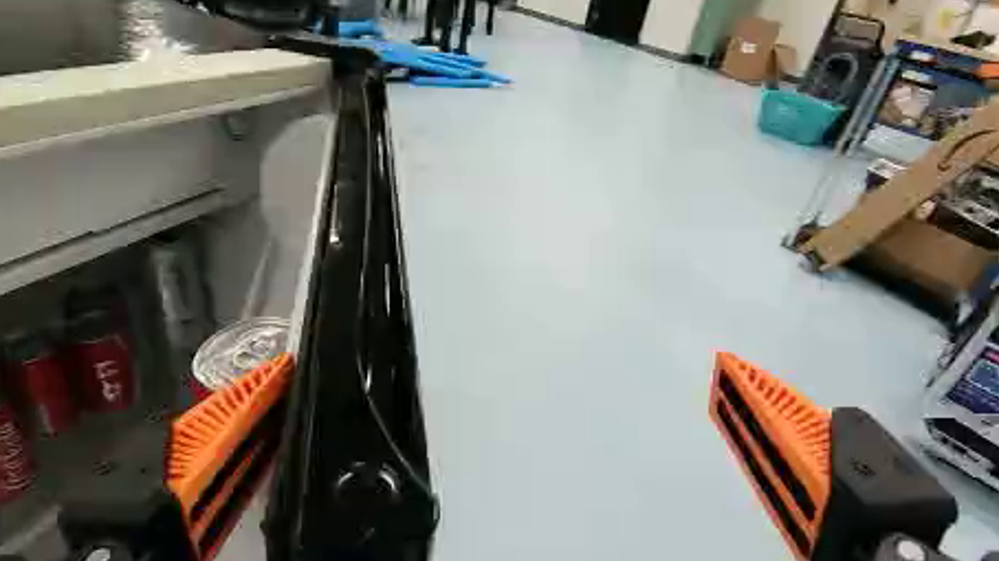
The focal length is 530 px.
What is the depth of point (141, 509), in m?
0.11
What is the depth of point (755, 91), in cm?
556.0
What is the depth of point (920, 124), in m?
3.81
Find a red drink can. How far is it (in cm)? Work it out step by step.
Position in the image: (100, 355)
Edge pixels: (90, 308), (112, 409)
Size in pixels = √((112 - 90)² + (409 - 308)²) = 103 px
True size ≈ 11.4 cm
Depth = focal length · true size / size in pixels = 530 · 11.4 / 103 = 58.7 cm
